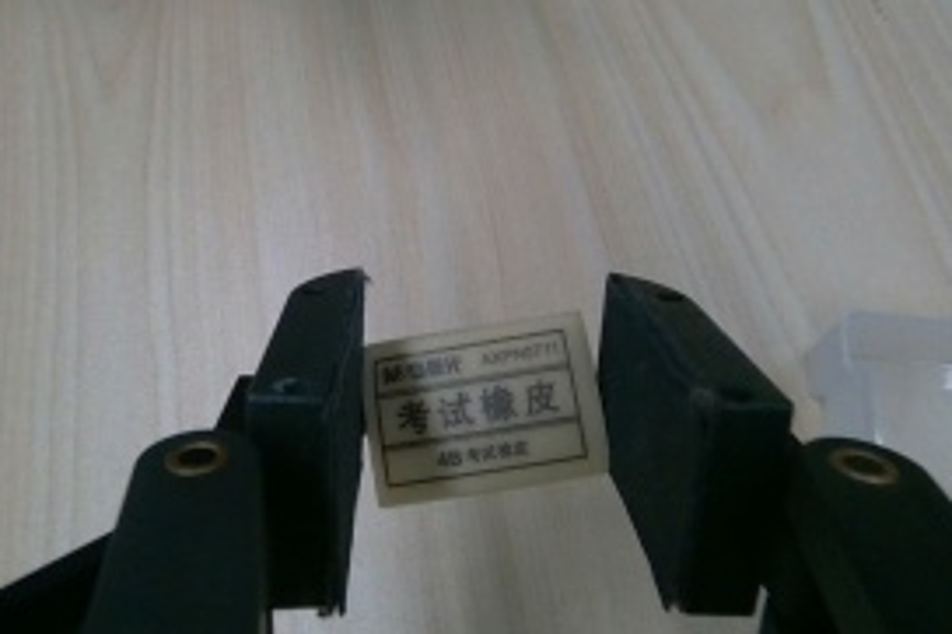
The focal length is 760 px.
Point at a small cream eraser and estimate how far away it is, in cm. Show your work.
Position in the image: (484, 415)
Edges: (471, 332), (495, 487)
Size in the image = √((495 − 471)² + (487 − 332)²) = 157 px
Actual size ≈ 1.8 cm
Depth = focal length × actual size / size in the image = 760 × 1.8 / 157 = 8.7 cm
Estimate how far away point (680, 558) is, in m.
0.071
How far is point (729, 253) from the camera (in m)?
0.180
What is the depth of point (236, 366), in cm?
17.7
